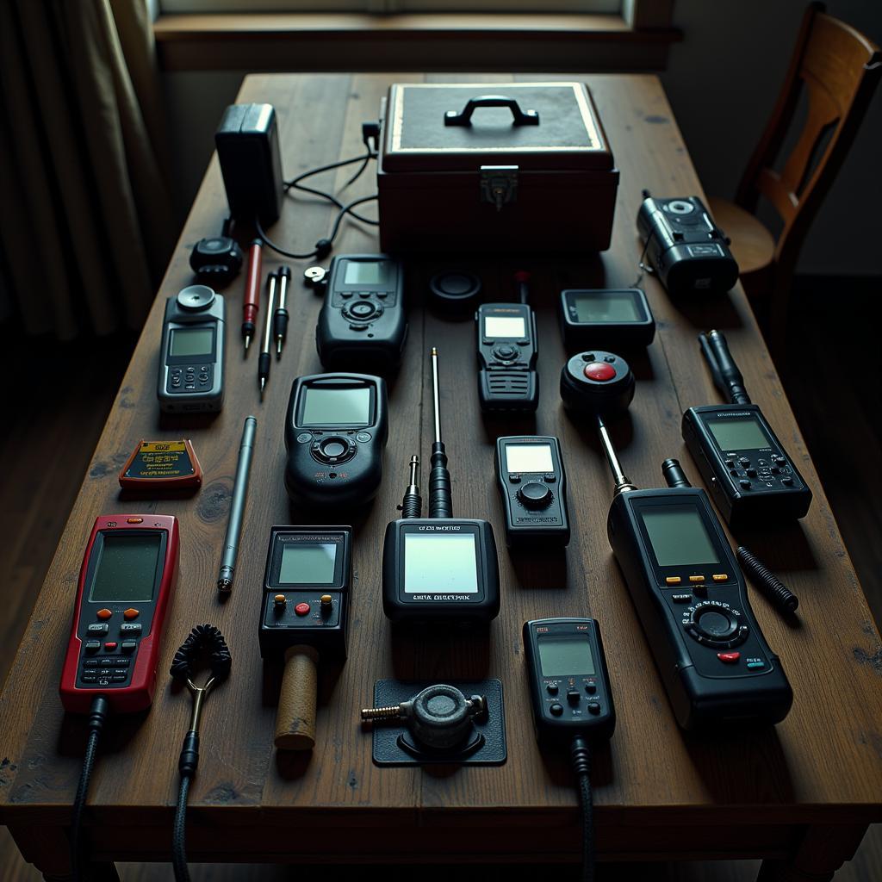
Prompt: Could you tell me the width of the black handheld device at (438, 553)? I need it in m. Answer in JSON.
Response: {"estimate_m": 0.10}

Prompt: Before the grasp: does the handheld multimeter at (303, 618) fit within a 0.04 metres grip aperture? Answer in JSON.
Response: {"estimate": false}

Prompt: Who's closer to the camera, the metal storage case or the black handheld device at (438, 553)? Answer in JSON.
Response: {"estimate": "black handheld device"}

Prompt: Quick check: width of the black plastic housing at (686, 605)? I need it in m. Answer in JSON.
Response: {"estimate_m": 0.10}

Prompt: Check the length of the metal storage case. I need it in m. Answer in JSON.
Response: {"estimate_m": 0.29}

